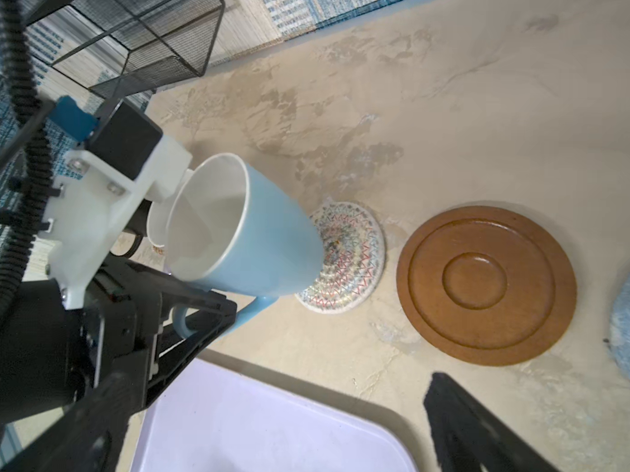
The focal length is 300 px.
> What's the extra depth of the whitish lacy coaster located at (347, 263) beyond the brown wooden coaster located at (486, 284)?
5.7 cm farther.
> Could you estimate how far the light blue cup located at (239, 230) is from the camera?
Its depth is about 17.0 cm.
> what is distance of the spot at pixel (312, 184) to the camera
About 35.6 cm from the camera.
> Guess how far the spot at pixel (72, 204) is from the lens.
12.8 cm or so.
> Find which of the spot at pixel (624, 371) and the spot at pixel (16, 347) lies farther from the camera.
The spot at pixel (624, 371), by depth.
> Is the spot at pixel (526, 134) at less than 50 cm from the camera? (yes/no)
Yes
